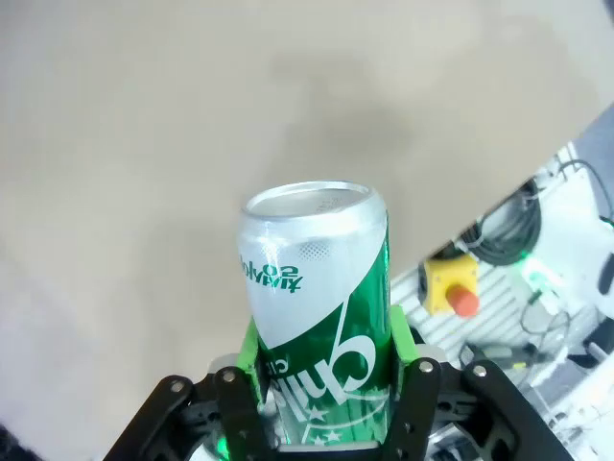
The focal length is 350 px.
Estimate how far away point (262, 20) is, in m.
0.256
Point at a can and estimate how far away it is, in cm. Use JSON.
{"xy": [314, 237], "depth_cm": 10.0}
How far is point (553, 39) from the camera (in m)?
0.275
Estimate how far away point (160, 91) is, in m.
0.268
